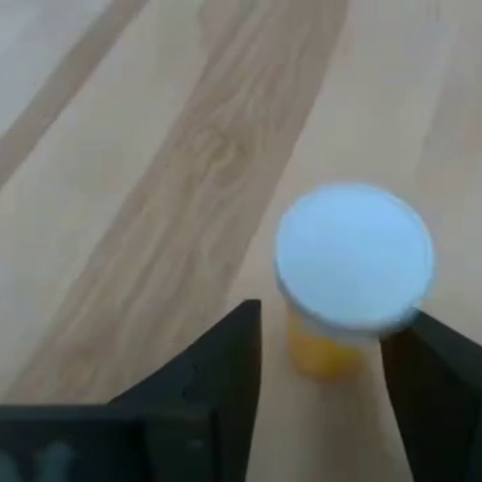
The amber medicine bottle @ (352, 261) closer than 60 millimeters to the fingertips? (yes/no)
yes

